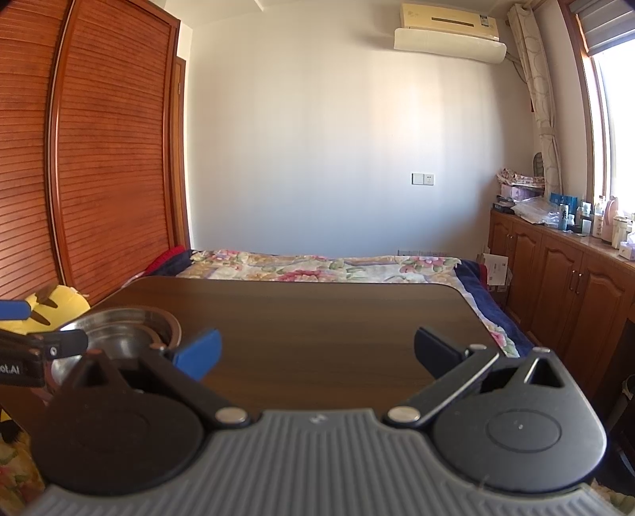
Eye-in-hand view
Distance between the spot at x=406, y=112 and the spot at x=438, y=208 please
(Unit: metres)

0.79

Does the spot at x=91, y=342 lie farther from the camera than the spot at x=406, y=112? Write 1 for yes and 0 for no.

0

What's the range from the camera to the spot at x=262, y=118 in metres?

2.14

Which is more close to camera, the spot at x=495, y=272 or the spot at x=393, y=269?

spot at x=393, y=269

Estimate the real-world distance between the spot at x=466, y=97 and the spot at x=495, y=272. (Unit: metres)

1.37

